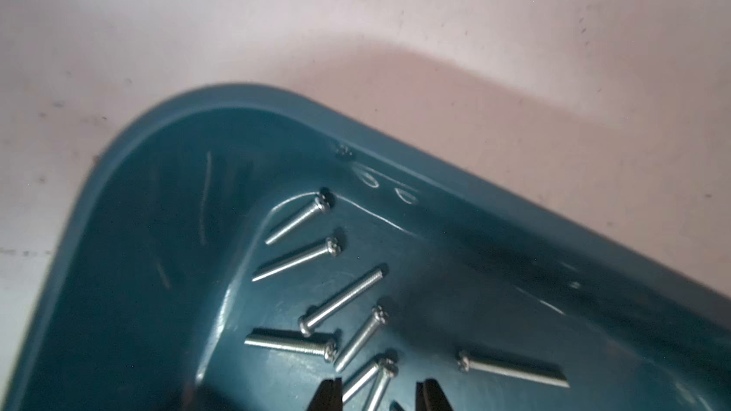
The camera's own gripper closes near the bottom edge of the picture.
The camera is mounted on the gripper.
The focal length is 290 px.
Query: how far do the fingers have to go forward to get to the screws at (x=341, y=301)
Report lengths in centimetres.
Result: 3.8 cm.
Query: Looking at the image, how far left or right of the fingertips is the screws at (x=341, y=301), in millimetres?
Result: 20 mm left.
